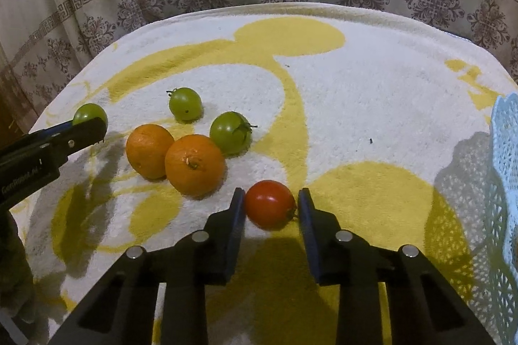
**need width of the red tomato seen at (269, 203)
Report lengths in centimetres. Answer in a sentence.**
I'd put it at 2.8 centimetres.

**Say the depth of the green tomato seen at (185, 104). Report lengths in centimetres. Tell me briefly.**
Approximately 17.2 centimetres.

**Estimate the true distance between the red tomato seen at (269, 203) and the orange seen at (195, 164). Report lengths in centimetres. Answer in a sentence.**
That's roughly 4.7 centimetres.

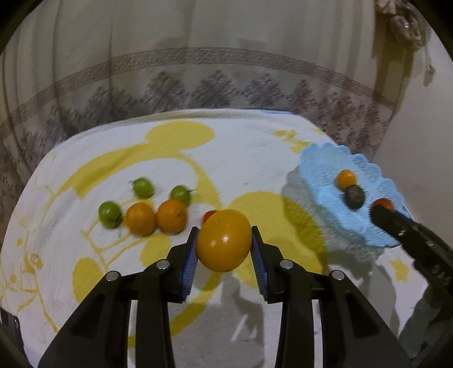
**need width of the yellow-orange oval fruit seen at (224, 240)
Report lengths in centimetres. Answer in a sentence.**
I'd put it at 3.3 centimetres.

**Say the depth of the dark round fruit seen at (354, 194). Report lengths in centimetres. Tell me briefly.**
Approximately 22.2 centimetres.

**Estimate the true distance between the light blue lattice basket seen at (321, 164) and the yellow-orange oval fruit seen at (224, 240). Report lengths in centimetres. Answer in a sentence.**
That's roughly 25.9 centimetres.

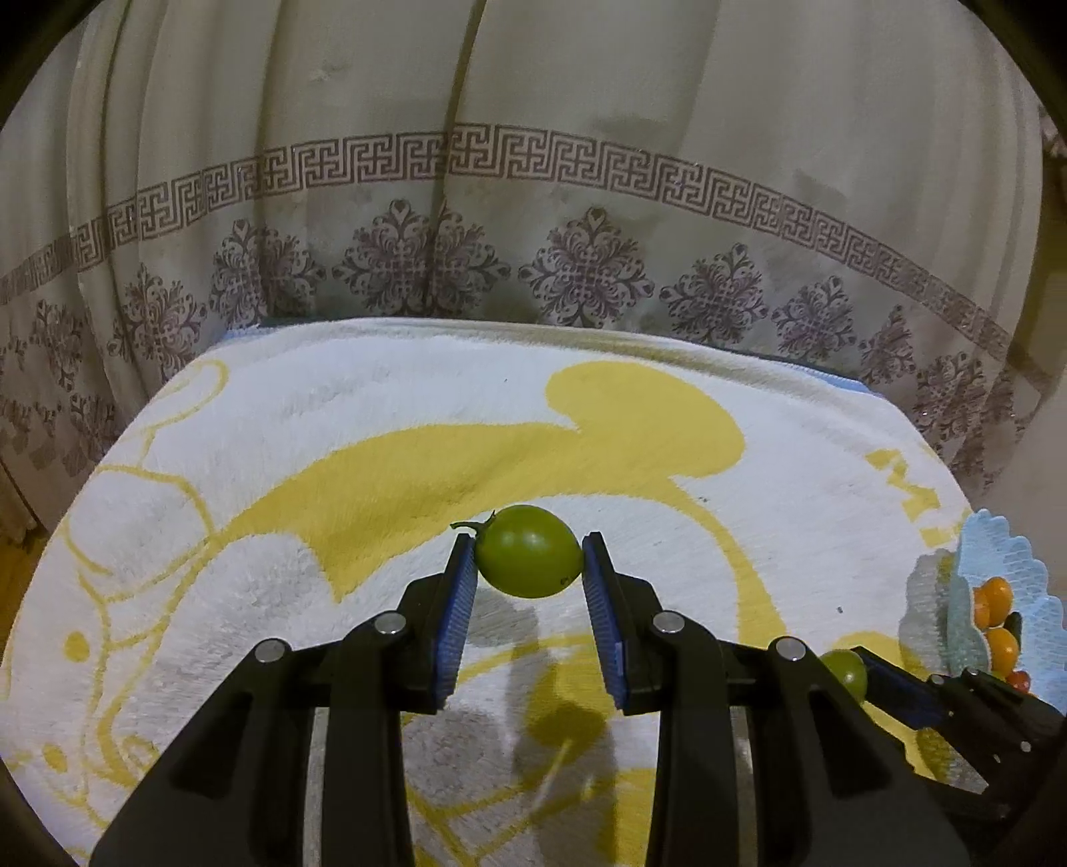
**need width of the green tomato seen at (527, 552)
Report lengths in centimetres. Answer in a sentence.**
I'd put it at 2.9 centimetres.

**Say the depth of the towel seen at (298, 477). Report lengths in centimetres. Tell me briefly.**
Approximately 20.1 centimetres.

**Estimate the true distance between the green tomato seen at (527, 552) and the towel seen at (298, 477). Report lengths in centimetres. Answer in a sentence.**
That's roughly 15.6 centimetres.

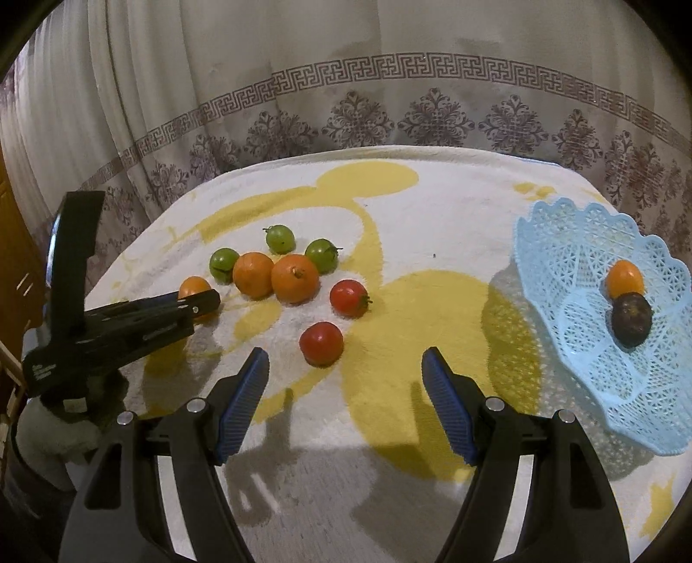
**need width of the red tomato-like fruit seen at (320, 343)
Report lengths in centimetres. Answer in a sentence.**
I'd put it at 2.8 centimetres.

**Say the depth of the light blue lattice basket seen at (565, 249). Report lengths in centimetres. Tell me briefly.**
Approximately 16.5 centimetres.

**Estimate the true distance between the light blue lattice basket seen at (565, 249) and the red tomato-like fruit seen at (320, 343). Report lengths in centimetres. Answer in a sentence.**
That's roughly 21.3 centimetres.

